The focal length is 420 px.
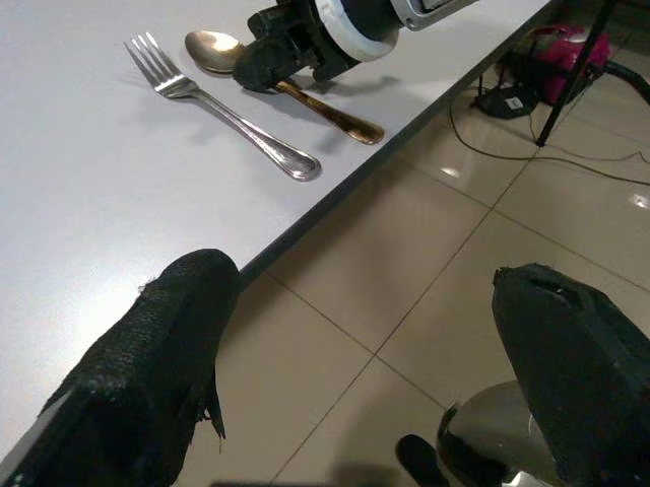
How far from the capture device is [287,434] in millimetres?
808

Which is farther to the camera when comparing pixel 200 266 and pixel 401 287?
pixel 401 287

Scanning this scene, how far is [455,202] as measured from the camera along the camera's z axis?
3.473ft

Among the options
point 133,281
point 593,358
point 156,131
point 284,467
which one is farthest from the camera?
point 284,467

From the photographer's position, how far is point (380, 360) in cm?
86.7

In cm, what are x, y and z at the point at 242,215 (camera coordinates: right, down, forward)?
(-4.7, -1.5, 22.7)

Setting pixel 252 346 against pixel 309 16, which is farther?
pixel 252 346

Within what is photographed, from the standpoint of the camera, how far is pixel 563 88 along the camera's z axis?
115.5cm

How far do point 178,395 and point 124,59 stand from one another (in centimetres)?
31.5

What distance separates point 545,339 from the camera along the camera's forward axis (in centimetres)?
8.0

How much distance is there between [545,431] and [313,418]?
80.6 cm

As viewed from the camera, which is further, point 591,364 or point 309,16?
point 309,16

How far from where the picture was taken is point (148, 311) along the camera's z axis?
68 mm

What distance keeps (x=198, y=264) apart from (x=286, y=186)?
0.158 metres

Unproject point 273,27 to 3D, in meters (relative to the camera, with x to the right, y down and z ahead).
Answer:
(-0.031, -0.126, 0.241)

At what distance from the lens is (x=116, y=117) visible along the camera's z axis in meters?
0.272

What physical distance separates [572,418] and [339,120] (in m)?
0.228

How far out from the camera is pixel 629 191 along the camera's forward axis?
1105mm

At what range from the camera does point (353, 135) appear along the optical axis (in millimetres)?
262

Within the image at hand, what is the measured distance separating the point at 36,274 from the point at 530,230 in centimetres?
104.8

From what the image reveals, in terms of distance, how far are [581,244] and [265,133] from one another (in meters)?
1.009

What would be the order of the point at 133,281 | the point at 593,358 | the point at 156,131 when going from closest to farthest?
the point at 593,358 < the point at 133,281 < the point at 156,131

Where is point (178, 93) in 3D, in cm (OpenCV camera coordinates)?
(-10.0, -10.1, 27.9)
